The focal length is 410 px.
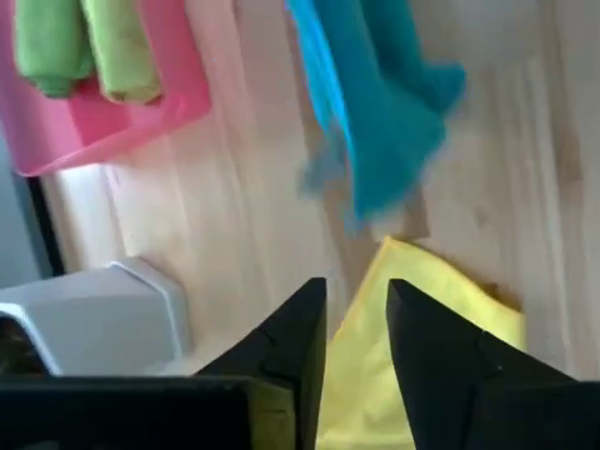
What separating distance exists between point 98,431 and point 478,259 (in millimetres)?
291

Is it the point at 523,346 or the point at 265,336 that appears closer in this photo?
the point at 265,336

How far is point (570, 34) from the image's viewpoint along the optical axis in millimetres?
241

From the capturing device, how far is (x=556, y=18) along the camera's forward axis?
0.242 meters

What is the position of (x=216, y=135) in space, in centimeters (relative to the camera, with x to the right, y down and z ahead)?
(-7.1, -7.7, 35.6)

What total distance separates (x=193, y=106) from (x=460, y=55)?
0.207 metres

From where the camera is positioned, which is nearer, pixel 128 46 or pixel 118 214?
pixel 128 46

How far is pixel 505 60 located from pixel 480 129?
46mm

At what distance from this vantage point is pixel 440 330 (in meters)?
0.073

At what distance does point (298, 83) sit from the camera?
0.318 metres

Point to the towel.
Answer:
[380, 113]

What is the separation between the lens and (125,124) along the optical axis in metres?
0.386

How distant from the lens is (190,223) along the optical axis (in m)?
0.383

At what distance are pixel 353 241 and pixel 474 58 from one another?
15.8cm

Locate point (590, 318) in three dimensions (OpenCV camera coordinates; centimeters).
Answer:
(20.1, 6.4, 26.4)

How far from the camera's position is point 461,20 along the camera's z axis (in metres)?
0.264

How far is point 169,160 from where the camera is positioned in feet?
1.249

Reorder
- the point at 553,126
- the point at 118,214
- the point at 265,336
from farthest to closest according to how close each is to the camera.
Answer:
1. the point at 118,214
2. the point at 553,126
3. the point at 265,336
